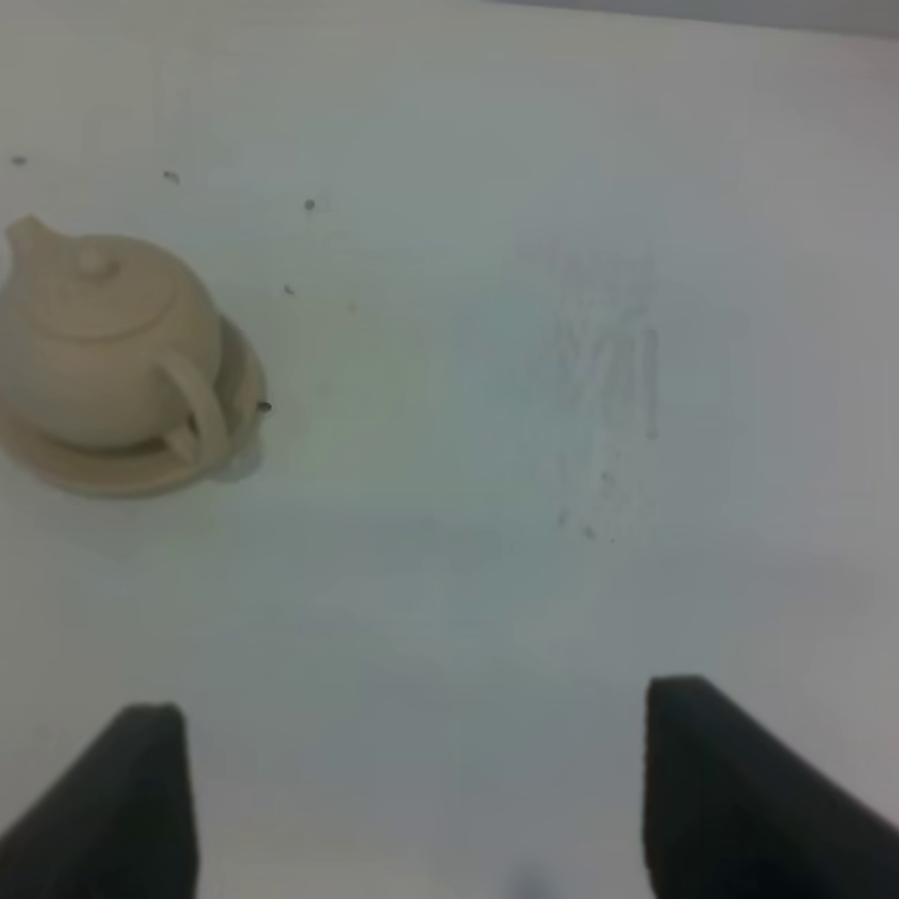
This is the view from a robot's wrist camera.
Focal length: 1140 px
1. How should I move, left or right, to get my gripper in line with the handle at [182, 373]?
Left
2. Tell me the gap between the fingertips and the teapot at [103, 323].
About 309 mm
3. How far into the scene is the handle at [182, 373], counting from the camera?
About 412 mm
